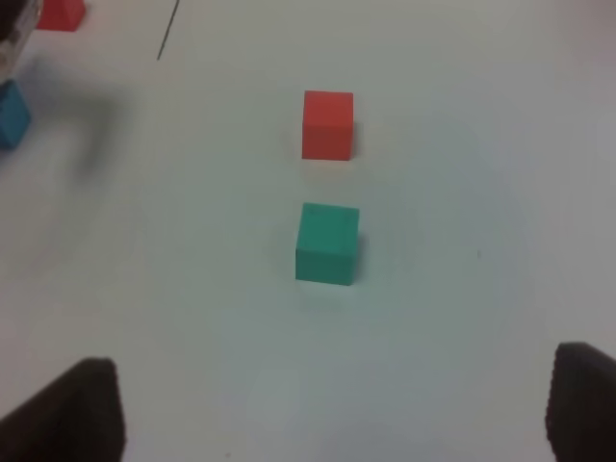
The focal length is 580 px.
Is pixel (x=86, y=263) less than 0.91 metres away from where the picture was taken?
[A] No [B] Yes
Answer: [B]
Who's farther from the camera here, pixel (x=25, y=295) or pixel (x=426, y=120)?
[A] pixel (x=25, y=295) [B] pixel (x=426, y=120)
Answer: [B]
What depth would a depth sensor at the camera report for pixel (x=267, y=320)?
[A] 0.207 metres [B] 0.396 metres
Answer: [B]
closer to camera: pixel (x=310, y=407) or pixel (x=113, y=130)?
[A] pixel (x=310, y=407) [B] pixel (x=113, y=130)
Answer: [A]
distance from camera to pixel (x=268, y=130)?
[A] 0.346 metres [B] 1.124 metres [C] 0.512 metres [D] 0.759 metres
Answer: [C]
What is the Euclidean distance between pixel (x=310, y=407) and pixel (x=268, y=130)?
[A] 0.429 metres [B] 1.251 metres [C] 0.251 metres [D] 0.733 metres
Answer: [C]
